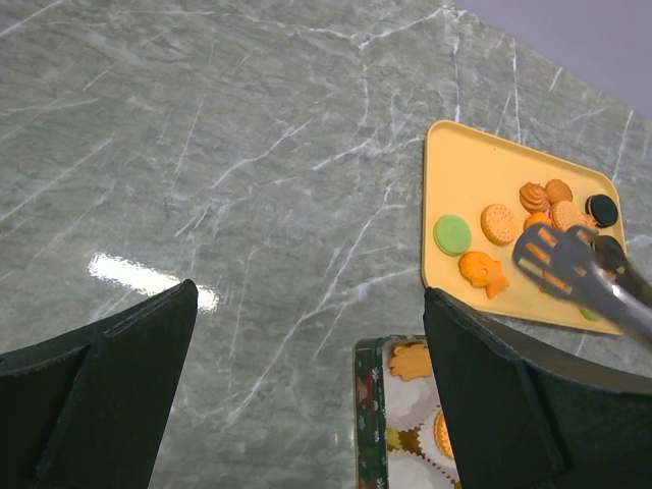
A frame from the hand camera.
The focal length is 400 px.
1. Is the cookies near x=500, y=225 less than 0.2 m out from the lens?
no
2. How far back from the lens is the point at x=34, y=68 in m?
around 0.339 m
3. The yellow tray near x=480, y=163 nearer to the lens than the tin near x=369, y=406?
no
